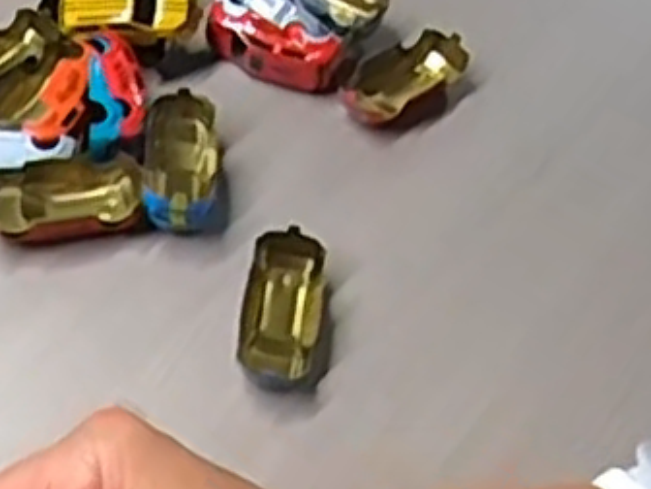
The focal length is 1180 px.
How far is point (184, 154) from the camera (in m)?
0.478
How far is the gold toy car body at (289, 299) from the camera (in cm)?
44.8
